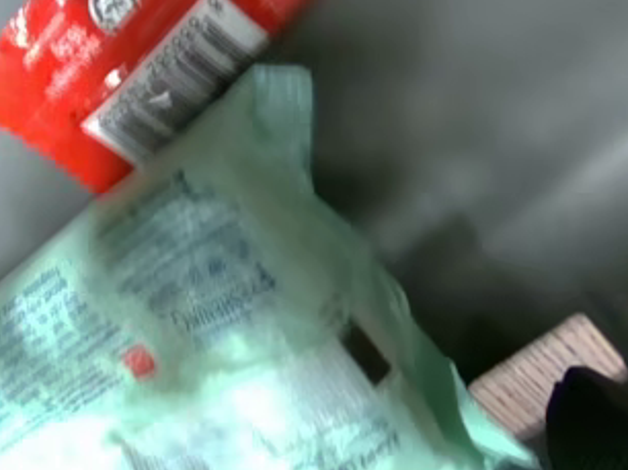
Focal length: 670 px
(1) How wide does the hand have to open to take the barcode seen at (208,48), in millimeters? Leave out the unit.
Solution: 12
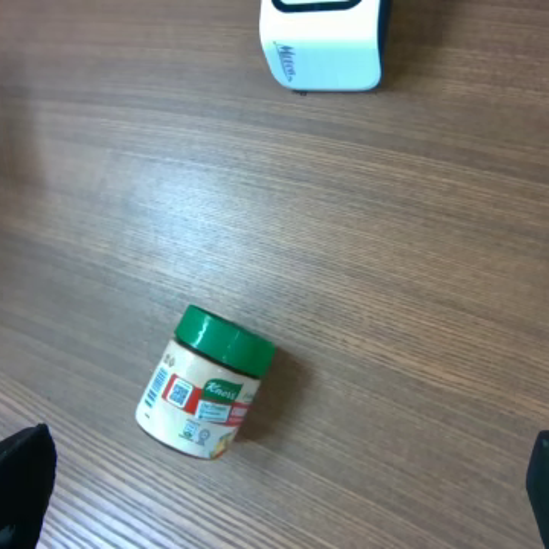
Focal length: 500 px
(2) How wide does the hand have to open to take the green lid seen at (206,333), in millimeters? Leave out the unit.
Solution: 25
